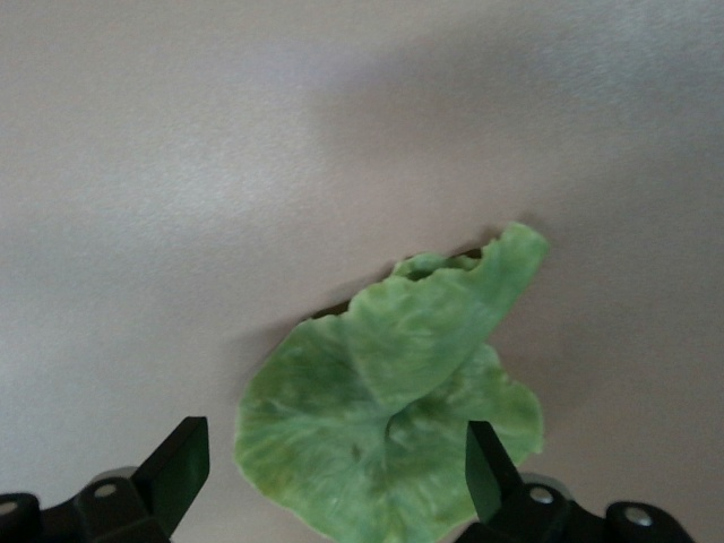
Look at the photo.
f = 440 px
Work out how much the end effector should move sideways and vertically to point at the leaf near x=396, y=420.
Right 0.022 meters; up 0.006 meters.
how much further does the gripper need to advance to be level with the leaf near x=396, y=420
0.005 meters.
